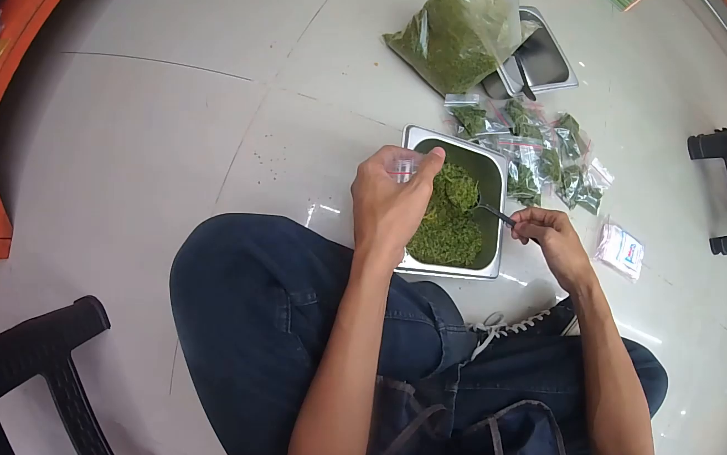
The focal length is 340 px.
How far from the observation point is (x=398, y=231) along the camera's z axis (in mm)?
280

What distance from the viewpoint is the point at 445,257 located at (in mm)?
421

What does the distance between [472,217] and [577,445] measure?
0.34m

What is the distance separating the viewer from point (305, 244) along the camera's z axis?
0.986 ft

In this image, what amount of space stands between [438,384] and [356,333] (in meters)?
0.17

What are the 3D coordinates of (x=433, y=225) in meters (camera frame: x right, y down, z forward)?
(0.092, -0.003, 0.444)

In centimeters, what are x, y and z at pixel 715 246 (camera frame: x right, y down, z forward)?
(98.3, -0.3, 57.1)

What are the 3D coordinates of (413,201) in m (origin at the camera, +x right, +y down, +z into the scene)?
(0.042, -0.022, 0.286)

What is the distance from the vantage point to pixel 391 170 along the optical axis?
0.34 m

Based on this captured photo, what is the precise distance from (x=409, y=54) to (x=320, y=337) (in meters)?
0.43

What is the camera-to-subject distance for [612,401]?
25.4 cm

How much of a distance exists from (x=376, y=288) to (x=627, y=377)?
0.957ft

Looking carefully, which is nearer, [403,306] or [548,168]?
[403,306]

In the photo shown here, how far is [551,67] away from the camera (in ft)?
1.57

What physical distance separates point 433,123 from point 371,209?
284 mm

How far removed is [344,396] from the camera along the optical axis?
26.3 cm

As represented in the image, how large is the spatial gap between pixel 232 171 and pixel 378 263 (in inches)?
12.05

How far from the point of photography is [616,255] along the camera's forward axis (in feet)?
1.68

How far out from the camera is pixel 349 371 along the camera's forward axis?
0.27 metres
